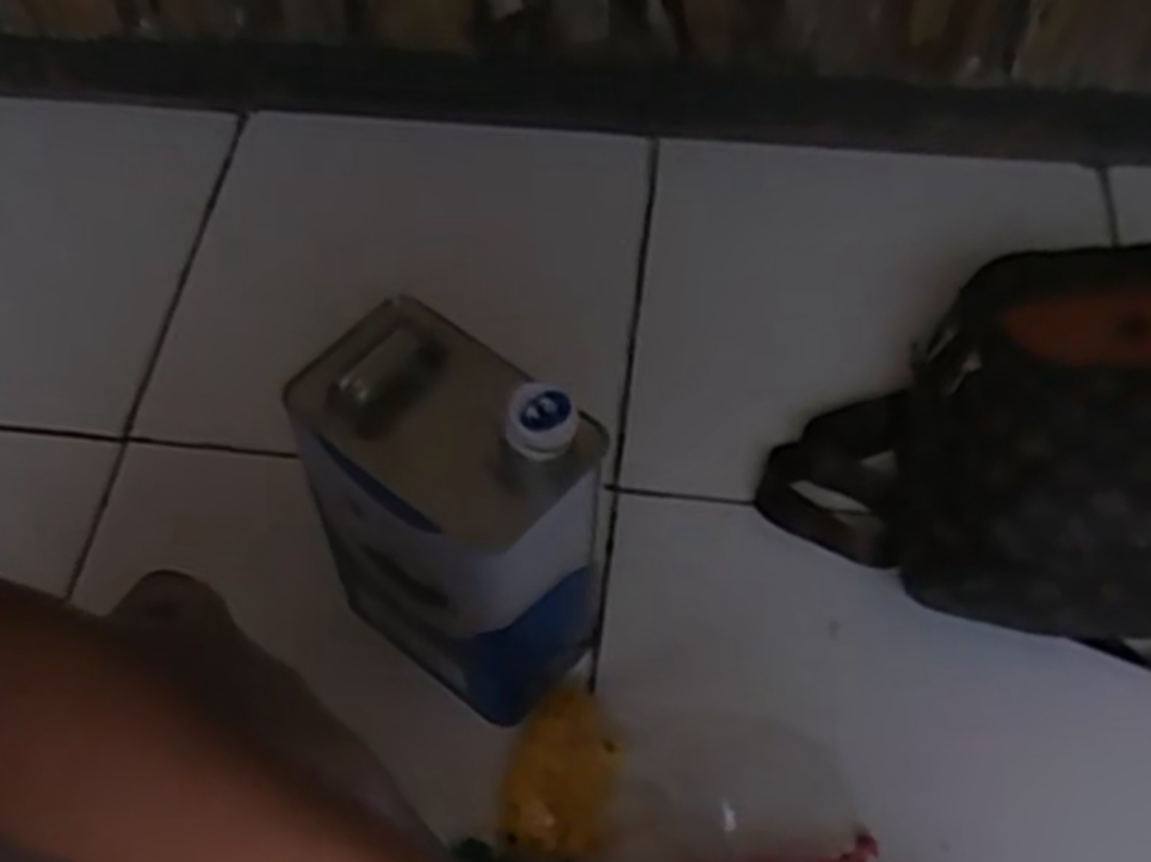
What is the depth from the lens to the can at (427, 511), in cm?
69.7
